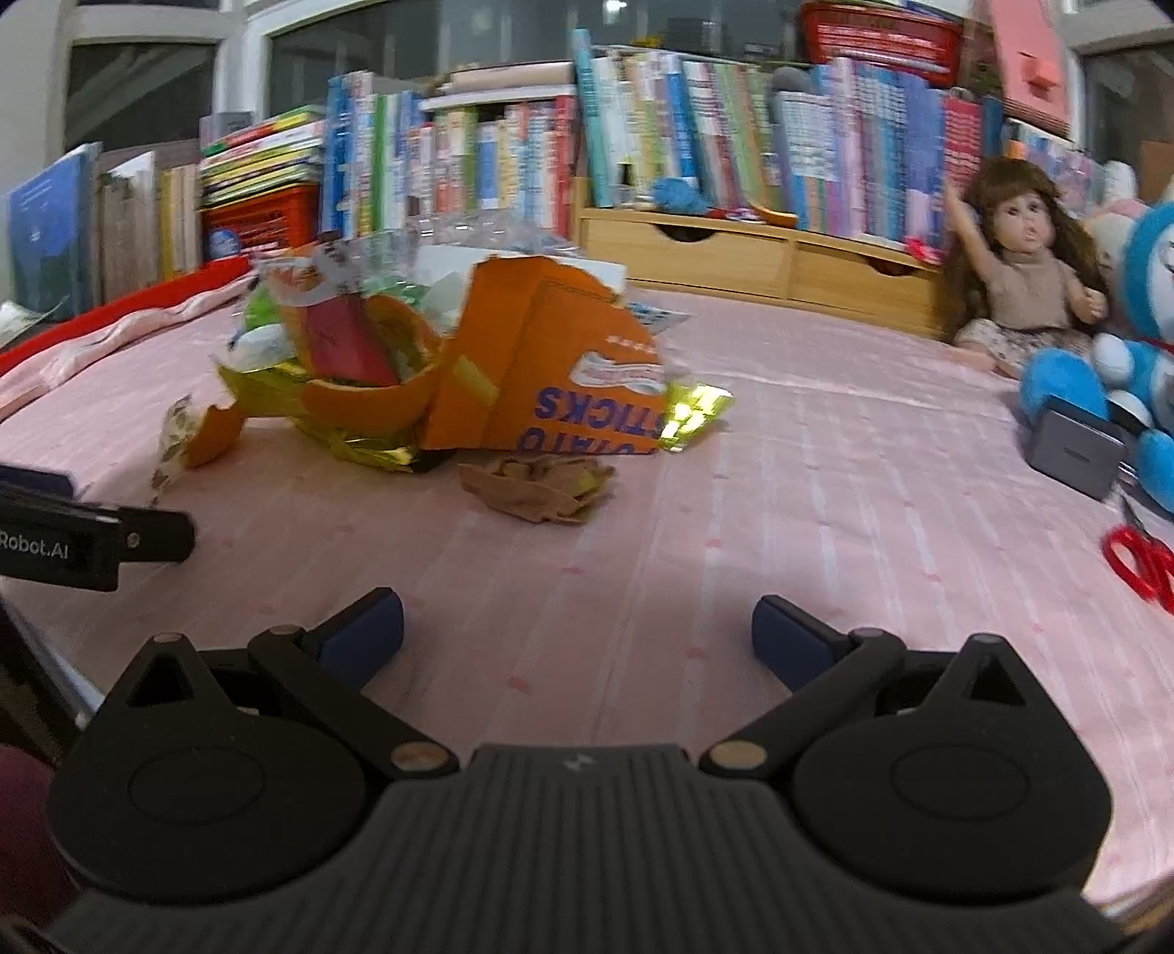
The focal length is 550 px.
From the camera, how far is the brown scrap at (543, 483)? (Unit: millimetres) 194mm
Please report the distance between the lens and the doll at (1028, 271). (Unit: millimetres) 377mm
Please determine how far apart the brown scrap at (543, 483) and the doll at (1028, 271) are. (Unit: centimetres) 53.0cm
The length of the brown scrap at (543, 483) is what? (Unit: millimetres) 52mm
